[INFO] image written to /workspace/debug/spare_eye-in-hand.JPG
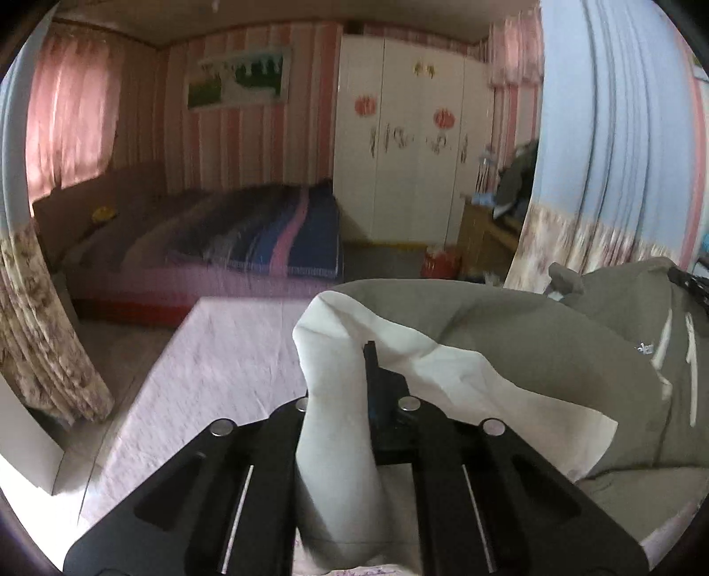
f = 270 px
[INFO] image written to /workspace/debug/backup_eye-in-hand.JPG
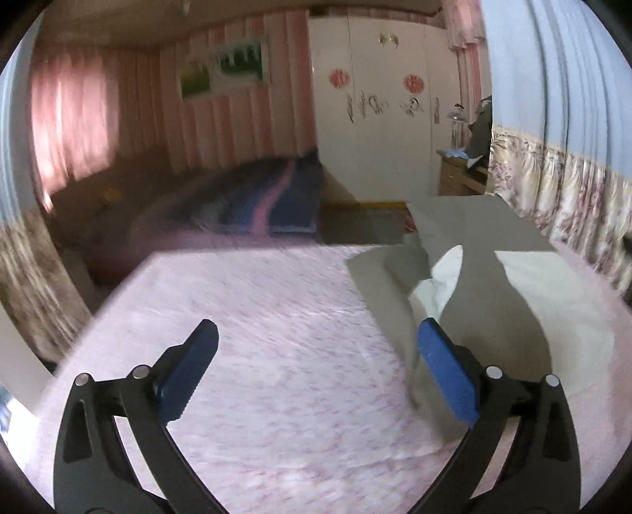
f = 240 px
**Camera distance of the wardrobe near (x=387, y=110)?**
approx. 2.05 metres

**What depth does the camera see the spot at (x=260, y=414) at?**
approx. 0.18 metres

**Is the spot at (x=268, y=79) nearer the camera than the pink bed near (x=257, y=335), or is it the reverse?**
the pink bed near (x=257, y=335)

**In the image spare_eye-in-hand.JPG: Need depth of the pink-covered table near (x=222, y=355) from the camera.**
approx. 0.40 metres

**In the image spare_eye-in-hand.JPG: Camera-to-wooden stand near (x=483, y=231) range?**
approx. 1.78 metres

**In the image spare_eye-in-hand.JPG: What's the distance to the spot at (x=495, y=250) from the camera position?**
approx. 1.82 metres

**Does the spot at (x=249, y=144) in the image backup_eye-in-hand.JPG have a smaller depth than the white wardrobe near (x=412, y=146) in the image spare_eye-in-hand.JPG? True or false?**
false

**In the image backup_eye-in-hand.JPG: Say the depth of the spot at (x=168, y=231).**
approx. 1.22 metres

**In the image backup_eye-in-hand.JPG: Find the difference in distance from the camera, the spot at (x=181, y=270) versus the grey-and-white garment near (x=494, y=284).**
approx. 0.21 metres

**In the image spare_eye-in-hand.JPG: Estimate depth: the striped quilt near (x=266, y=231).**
approx. 1.47 metres

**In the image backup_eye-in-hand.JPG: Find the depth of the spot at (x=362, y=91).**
approx. 1.97 metres

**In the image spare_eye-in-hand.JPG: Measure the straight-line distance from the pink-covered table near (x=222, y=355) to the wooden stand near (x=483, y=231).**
approx. 1.86 metres

